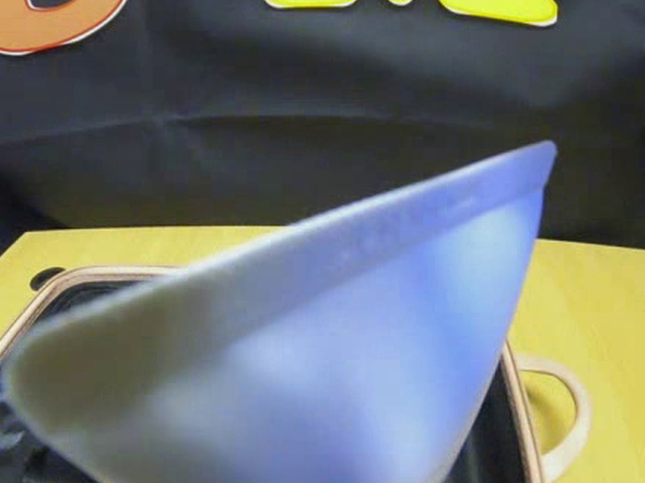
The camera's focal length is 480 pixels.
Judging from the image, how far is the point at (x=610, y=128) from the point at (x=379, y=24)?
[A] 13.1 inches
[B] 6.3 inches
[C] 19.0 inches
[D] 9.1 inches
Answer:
[A]
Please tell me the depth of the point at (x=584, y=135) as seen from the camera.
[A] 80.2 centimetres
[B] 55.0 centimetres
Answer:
[B]
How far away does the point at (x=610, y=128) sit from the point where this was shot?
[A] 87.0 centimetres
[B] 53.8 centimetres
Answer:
[B]
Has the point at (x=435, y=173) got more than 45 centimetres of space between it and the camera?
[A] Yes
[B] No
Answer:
[A]
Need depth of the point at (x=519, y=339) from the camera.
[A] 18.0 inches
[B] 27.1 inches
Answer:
[A]
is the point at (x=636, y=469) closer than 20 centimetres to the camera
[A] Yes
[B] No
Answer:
[B]
